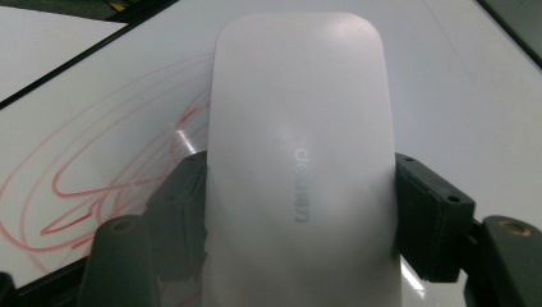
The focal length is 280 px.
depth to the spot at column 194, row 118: 12.1 cm
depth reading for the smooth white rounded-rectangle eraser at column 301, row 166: 8.5 cm
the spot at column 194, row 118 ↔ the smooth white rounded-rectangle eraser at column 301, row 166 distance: 5.8 cm
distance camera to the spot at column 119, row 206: 11.6 cm
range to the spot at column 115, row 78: 12.4 cm
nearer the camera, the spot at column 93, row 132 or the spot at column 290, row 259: The spot at column 290, row 259
